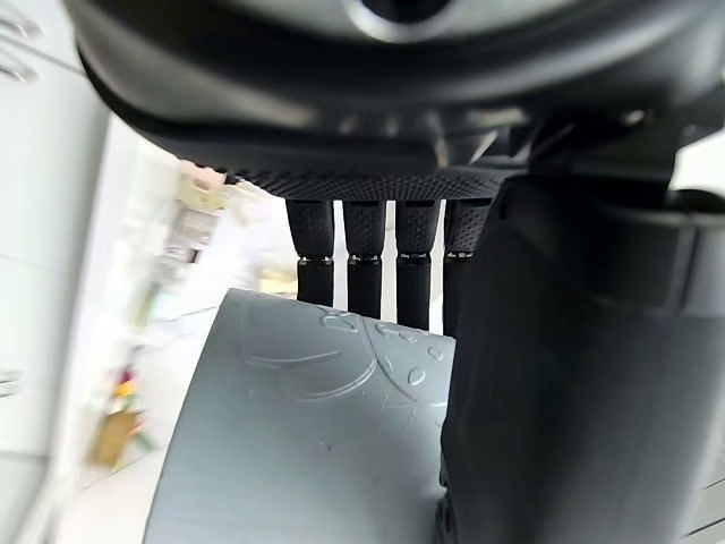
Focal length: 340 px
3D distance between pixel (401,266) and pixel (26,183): 739 mm
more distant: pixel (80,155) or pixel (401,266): pixel (80,155)
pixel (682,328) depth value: 37 mm
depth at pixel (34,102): 481 mm
